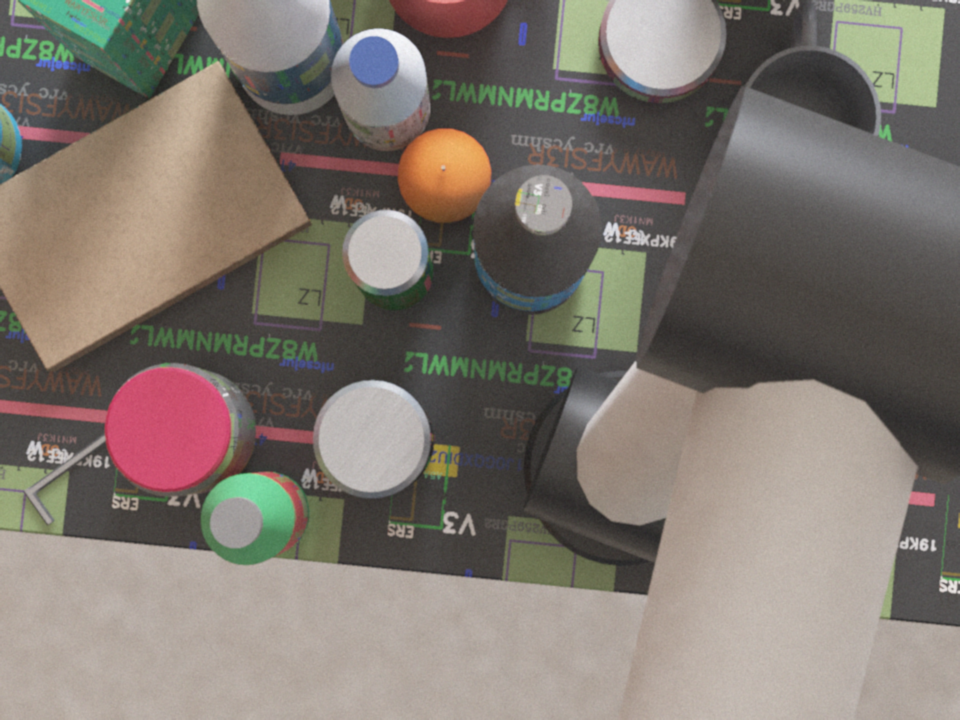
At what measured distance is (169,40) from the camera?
1296 millimetres

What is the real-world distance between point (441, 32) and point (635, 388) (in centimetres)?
50.5

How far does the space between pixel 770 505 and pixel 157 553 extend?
67.25 inches

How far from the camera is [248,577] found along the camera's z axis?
223.4 centimetres

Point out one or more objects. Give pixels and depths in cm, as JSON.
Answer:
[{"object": "can", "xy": [373, 439], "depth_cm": 120.7}, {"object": "jar", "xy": [179, 430], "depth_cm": 119.7}]

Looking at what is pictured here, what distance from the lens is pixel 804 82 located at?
4.346ft

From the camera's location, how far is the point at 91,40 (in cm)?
116.6

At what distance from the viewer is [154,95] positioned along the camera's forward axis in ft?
4.360

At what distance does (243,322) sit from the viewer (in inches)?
52.02

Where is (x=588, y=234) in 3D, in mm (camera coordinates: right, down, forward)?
(63, -73, 1117)

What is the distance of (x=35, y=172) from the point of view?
1.300 metres

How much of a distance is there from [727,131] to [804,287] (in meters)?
0.066

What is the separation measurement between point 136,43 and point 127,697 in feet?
3.869

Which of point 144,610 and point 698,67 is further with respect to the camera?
point 144,610

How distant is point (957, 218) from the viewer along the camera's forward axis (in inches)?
23.21

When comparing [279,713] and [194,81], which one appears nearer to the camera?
[194,81]

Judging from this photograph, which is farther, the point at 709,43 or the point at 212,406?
the point at 709,43

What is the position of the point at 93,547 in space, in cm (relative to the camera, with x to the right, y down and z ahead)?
(-44.9, 21.8, 223.6)
